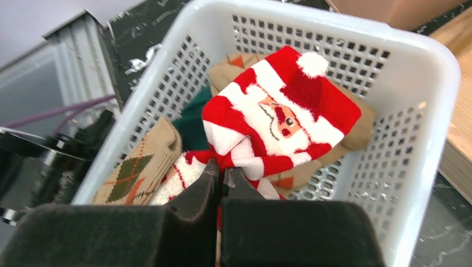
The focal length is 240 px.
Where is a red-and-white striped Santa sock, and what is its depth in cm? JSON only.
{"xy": [280, 116], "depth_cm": 15.3}
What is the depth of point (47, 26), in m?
0.427
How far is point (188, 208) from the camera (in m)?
0.075
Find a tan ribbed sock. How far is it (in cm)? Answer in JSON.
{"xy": [128, 188], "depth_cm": 17.4}
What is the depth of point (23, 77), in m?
0.434
